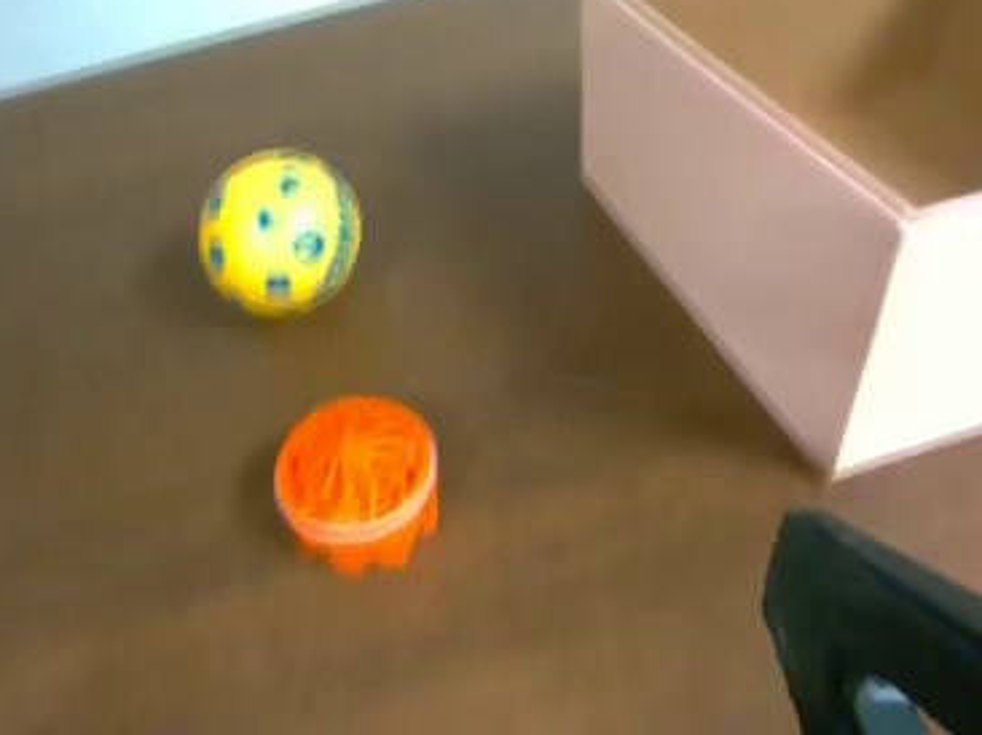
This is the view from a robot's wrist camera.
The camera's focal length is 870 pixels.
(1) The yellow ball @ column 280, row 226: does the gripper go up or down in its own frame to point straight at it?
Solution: down
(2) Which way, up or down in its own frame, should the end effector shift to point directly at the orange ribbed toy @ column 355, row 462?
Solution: down
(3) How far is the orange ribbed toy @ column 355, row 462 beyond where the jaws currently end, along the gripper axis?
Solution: 5.8 inches
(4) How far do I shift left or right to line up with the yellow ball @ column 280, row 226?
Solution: left by 1.2 inches
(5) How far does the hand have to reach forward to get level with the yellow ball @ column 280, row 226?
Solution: 9.1 inches
